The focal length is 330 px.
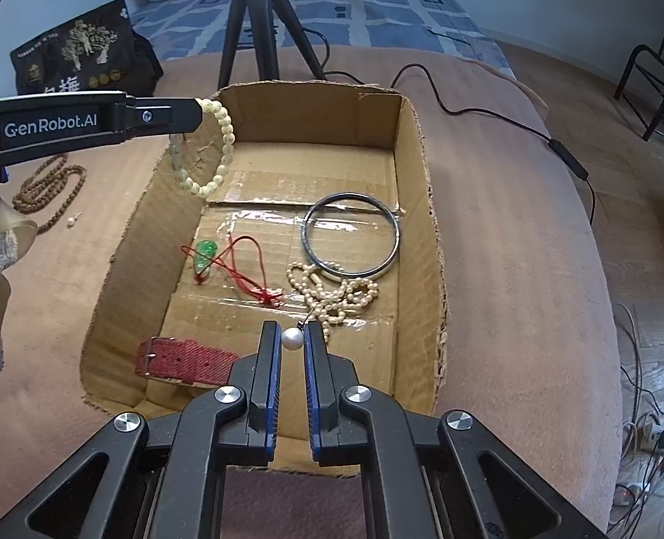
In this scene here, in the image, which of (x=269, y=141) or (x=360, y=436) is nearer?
(x=360, y=436)

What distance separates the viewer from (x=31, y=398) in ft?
0.55

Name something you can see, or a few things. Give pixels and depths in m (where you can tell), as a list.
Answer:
- pale bead bracelet (227, 148)
- pearl earring (292, 339): 0.132 m
- brown bedspread (512, 223): 0.248 m
- cardboard box (416, 170): 0.205 m

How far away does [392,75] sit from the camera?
1.138 feet

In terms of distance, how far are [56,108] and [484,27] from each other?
1.72 m

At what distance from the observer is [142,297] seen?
179 millimetres

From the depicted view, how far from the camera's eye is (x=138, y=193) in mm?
263

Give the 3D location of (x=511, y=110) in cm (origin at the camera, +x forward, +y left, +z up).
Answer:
(33.0, -23.1, 19.0)

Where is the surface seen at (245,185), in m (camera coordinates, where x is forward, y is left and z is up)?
(0.253, 0.069, 0.068)

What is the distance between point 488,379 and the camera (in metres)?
0.19

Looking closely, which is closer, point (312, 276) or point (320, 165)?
point (312, 276)

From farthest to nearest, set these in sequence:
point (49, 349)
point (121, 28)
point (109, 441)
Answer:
point (121, 28) > point (49, 349) > point (109, 441)

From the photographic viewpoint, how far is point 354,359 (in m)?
0.19

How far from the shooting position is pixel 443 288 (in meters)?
0.15

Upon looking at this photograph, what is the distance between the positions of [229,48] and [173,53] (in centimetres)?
28.0

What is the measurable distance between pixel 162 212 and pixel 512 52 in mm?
1602

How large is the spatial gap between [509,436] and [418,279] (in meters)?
0.12

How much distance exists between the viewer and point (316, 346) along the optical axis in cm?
10.3
